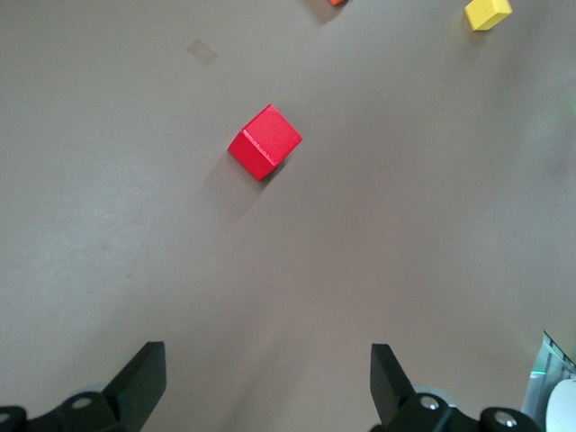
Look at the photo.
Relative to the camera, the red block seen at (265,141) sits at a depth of 34 centimetres.
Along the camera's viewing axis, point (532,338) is 54 centimetres out.
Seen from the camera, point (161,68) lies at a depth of 36 centimetres.
